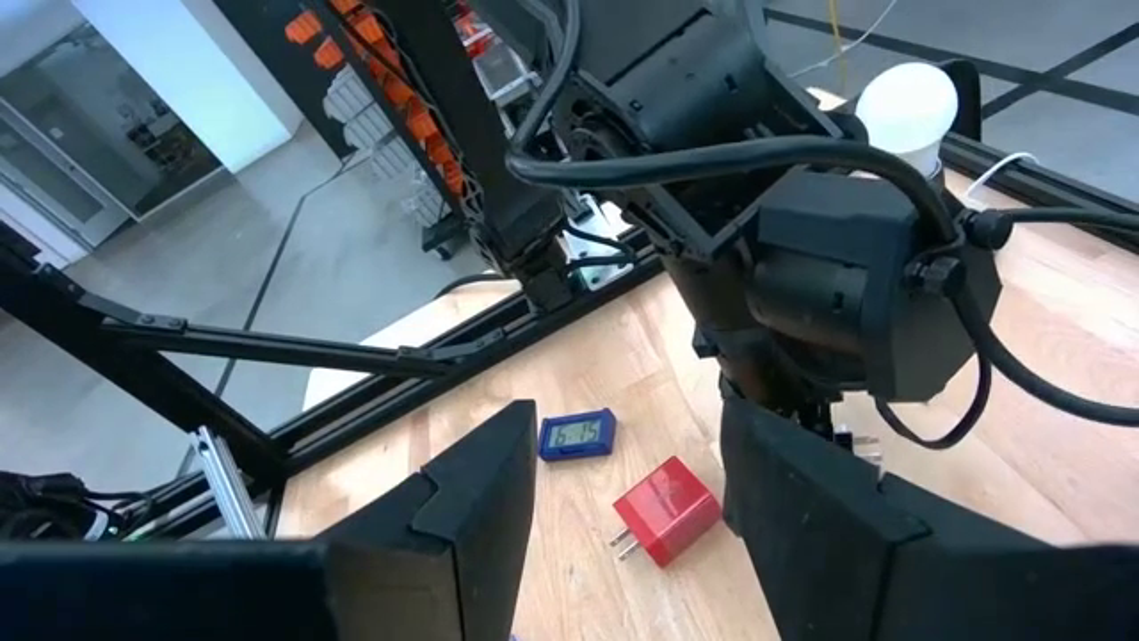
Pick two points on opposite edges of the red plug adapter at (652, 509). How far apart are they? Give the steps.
Physical span ≈ 4.9 cm
Edge pixels: (634, 488), (684, 548)
Apparent span = √((684 − 634)² + (548 − 488)²) = 78 px
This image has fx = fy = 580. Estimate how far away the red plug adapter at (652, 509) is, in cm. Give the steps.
Depth = focal length × physical span ÷ apparent span = 580 × 4.9 ÷ 78 = 36.4 cm
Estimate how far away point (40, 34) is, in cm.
437.2
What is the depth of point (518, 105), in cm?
206.2
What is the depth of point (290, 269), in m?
3.527
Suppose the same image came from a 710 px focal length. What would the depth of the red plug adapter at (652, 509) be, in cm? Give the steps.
Depth = focal length × physical span ÷ apparent span = 710 × 4.9 ÷ 78 = 44.6 cm
